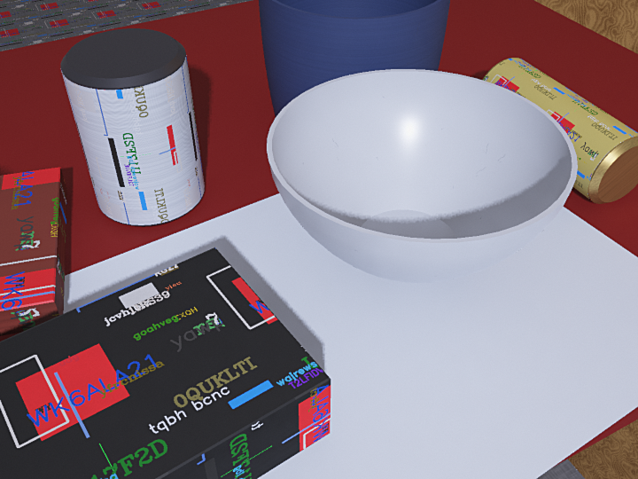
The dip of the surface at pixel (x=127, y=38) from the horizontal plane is 0°.
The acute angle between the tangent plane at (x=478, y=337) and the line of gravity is 90°.
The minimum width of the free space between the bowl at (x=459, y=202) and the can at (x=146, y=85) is 0.058 m.
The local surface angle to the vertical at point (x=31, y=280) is 90°.
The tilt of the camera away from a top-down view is 48°.
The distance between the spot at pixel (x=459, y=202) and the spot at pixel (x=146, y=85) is 0.213 m.
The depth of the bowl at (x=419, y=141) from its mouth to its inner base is 0.077 m.
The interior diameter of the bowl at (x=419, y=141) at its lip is 0.169 m.
